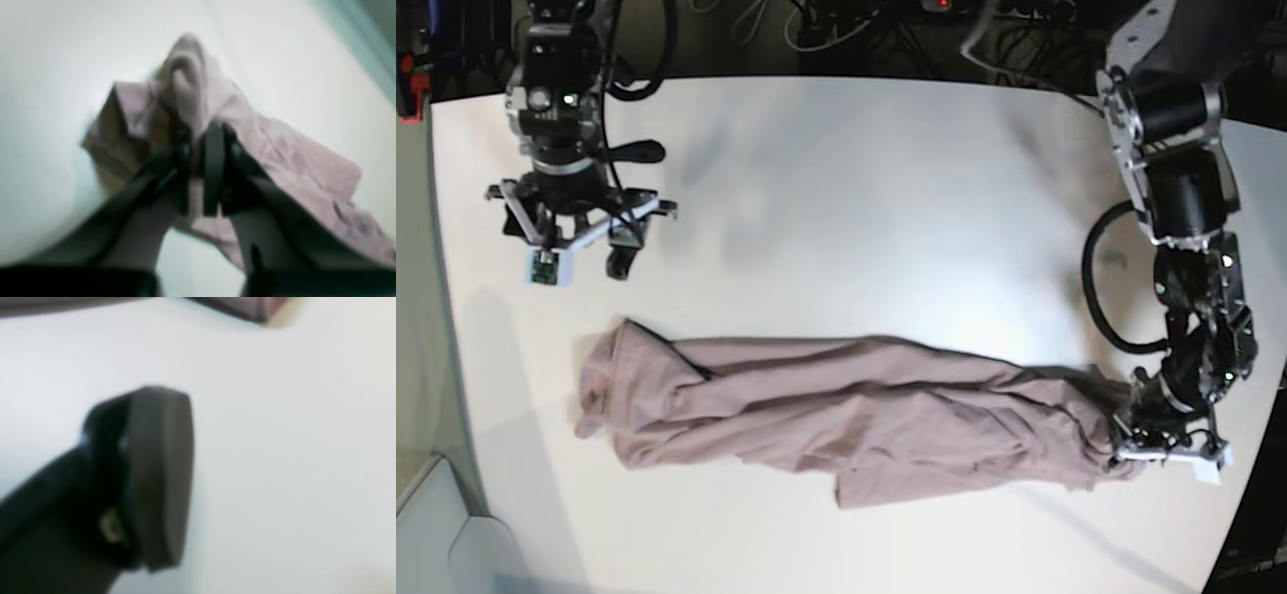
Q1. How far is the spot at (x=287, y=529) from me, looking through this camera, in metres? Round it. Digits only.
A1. 0.19

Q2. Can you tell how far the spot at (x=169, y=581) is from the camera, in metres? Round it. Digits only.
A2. 0.19

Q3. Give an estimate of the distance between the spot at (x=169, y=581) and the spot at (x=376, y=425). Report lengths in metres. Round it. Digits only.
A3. 0.12

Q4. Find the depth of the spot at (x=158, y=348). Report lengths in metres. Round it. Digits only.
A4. 0.23

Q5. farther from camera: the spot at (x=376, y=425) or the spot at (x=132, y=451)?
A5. spot at (x=376, y=425)

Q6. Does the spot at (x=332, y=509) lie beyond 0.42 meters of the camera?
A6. No.

